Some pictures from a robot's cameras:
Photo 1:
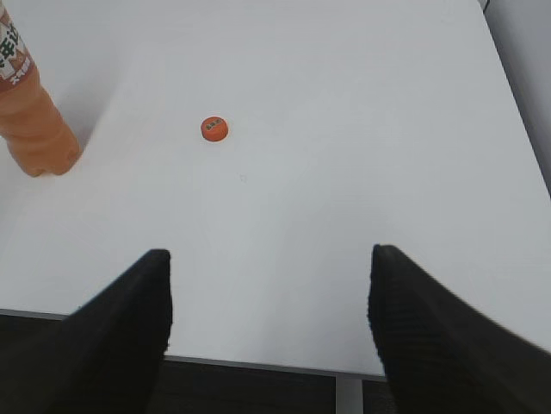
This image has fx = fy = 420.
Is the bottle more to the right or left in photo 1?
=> left
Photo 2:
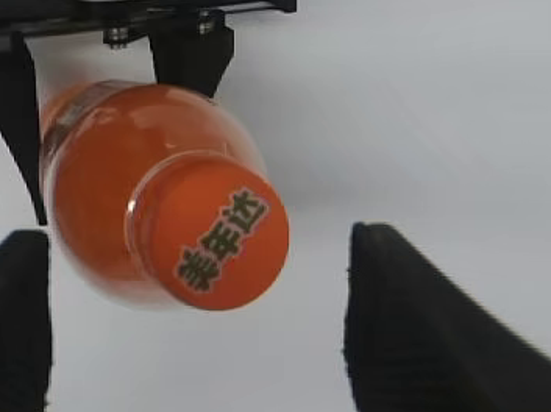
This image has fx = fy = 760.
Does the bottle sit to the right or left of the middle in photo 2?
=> left
